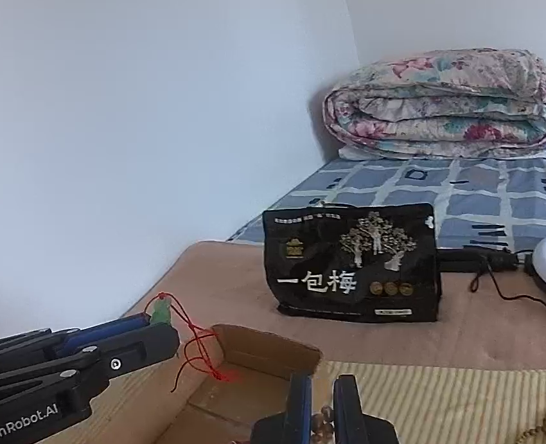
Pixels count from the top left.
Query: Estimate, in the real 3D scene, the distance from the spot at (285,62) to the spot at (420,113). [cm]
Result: Roughly 43.0 cm
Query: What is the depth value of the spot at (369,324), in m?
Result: Roughly 0.497 m
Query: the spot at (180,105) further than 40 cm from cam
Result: Yes
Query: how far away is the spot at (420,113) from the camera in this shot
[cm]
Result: Roughly 110.4 cm
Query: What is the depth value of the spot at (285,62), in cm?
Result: Roughly 112.7 cm
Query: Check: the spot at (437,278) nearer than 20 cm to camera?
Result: No
